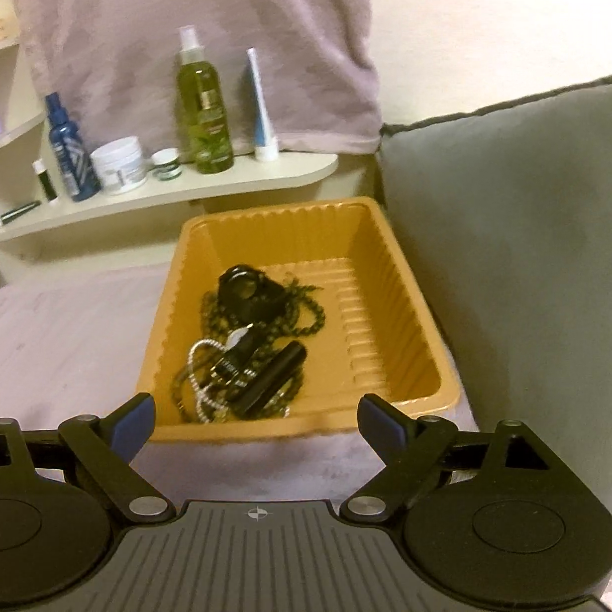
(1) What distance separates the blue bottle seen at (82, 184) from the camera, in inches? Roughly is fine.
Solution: It's 17 in away.
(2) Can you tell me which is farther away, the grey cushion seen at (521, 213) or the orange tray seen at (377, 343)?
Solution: The orange tray, it's more distant.
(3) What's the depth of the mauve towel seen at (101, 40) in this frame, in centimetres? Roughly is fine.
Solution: Roughly 33 cm from the viewpoint.
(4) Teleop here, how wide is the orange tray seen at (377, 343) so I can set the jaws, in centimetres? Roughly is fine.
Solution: Just about 21 cm.
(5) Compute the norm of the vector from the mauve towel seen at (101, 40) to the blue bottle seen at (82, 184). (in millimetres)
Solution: Approximately 189 mm.
